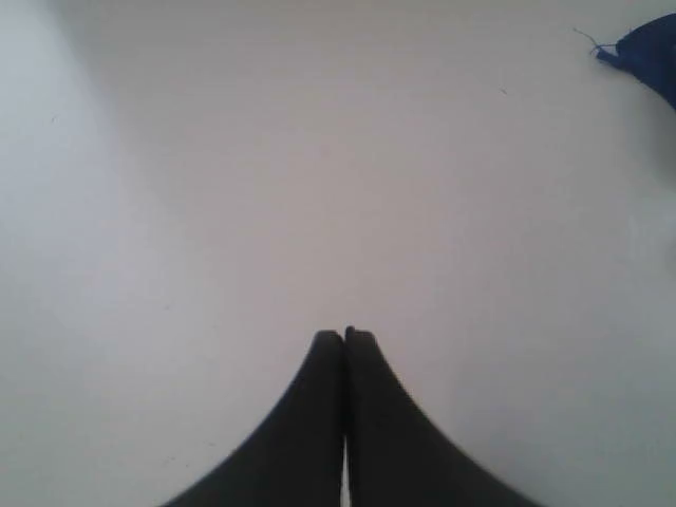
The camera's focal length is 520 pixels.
Let me check the distance from point (89, 476) to point (508, 210). Measure in centimeters. A rough figure will do.
Answer: 25cm
If I'm looking through this camera, how far away is point (212, 45)? Measure in centimeters. A rough figure will do.
Answer: 51cm
Which one's further back, point (198, 420) or point (402, 216)?
Answer: point (402, 216)
At what distance from the camera does point (212, 43) appear? Measure in centimeters. A rough figure will do.
Answer: 52cm
